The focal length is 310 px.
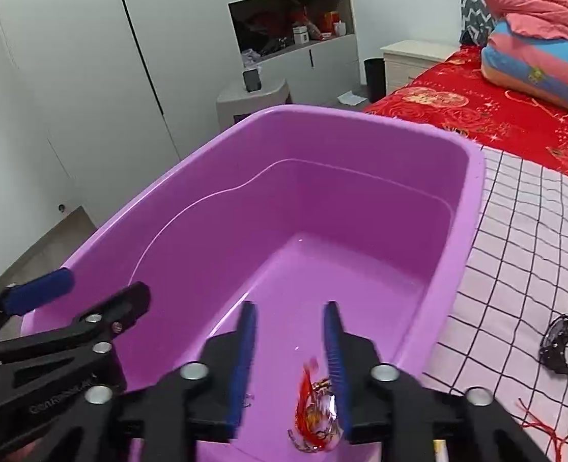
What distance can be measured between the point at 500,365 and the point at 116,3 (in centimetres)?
155.7

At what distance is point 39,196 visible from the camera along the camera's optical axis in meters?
1.46

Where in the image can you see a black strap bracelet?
(565, 345)

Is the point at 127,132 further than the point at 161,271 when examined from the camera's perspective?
Yes

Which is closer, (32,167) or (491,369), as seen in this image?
(491,369)

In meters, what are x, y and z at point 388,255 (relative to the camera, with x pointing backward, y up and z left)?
(-0.365, -0.030, -0.126)

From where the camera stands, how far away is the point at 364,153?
311 millimetres

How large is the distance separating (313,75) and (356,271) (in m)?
1.81

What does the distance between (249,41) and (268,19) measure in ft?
1.49

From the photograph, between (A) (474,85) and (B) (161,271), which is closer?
(B) (161,271)

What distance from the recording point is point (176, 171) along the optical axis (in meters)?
0.28

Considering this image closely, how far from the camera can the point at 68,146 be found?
1.05 metres

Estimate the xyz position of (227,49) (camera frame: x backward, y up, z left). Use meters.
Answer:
(-1.366, 0.913, 0.284)

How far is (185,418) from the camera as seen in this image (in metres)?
0.06

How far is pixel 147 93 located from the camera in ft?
3.94

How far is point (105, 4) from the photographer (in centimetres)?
86.2

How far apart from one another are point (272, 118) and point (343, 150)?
0.294ft

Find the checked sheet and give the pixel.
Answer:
[567,250]

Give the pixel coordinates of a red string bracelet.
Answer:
(565, 443)

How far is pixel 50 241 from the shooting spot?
5.171 ft
